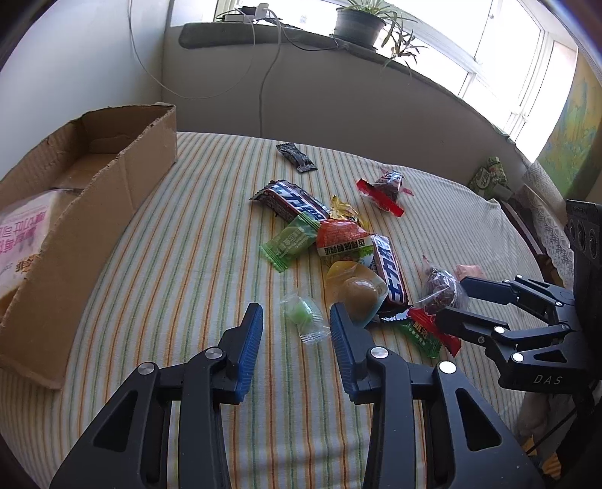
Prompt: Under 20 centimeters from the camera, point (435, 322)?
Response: yes

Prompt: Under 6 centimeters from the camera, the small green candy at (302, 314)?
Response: no

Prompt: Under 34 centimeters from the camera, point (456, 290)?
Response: yes

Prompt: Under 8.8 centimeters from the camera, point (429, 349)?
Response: no

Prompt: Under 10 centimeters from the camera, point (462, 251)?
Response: no

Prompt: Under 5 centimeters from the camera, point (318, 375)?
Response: no

